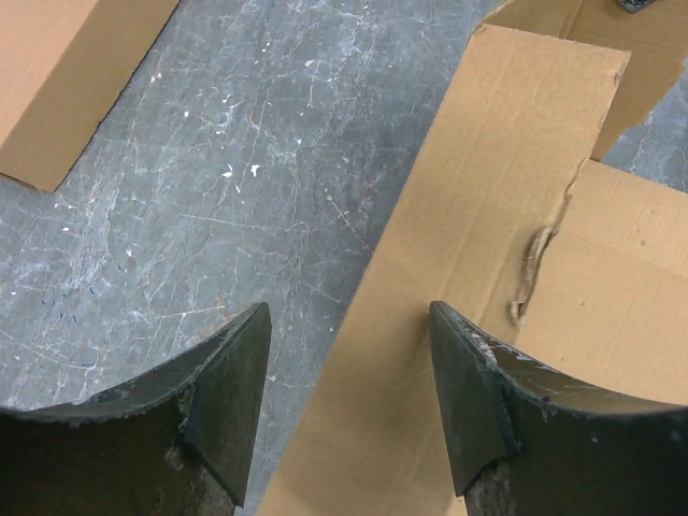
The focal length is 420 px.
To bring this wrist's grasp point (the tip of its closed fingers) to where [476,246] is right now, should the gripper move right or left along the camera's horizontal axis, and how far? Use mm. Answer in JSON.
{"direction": "right", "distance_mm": 48}

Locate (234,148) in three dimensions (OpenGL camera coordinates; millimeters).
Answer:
(-104, 97, -375)

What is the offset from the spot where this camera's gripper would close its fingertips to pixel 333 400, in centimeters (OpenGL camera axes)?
(-0.4, -3.4, -0.7)

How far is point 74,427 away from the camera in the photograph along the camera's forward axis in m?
0.046

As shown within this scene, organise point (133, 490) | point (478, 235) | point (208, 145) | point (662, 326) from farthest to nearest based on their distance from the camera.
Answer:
point (208, 145) > point (662, 326) > point (478, 235) > point (133, 490)

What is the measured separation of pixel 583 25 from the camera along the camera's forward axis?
203mm

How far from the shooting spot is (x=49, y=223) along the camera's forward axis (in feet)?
1.254

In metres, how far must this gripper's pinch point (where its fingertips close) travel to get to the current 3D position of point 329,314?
0.191

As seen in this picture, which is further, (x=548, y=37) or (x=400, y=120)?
(x=400, y=120)

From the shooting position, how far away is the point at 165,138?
0.385 m

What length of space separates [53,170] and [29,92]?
68mm

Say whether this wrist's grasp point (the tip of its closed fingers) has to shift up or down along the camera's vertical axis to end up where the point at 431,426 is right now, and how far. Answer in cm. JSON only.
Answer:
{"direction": "down", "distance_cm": 4.1}

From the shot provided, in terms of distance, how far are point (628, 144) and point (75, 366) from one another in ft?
1.626

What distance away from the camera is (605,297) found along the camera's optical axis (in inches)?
12.40

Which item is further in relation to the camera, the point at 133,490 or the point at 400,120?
the point at 400,120

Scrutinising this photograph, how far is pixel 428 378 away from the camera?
15.0 centimetres

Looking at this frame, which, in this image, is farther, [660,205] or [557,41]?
[660,205]

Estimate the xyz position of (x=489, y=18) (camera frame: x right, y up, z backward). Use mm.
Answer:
(58, 99, -172)

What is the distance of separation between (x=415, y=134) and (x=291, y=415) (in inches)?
9.90

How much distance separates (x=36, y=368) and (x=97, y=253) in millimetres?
110

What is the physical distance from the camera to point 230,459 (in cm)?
10.0

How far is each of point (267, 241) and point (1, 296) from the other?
0.820 feet

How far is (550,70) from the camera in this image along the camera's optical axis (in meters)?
0.158

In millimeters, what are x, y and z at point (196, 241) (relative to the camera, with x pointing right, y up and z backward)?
(-134, 14, -363)

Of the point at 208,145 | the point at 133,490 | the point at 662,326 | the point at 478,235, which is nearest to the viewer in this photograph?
the point at 133,490

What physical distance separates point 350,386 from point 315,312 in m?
0.187

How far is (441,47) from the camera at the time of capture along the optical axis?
1.214ft
